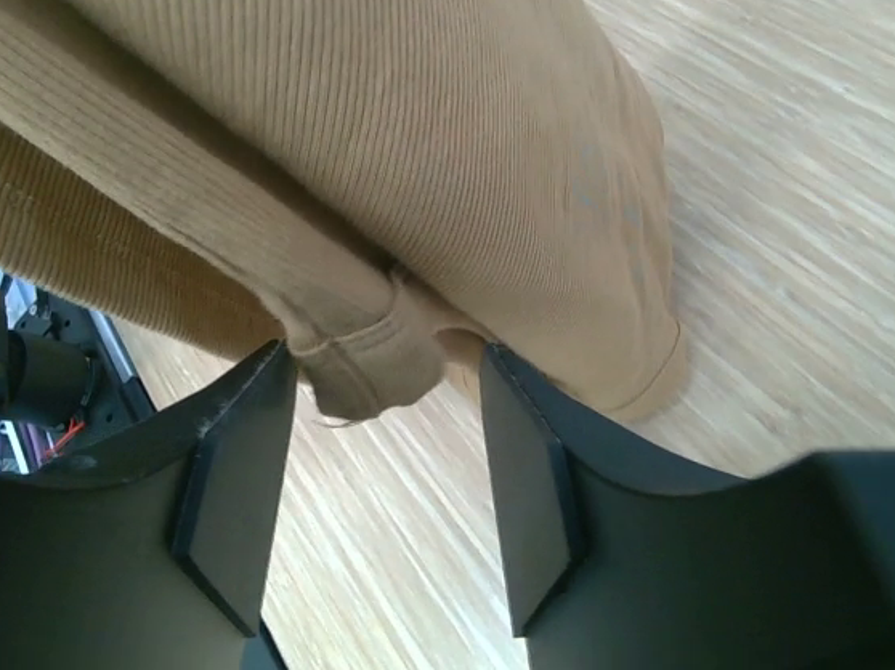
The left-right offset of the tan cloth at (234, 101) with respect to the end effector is 2 cm left.
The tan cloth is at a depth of 10 cm.
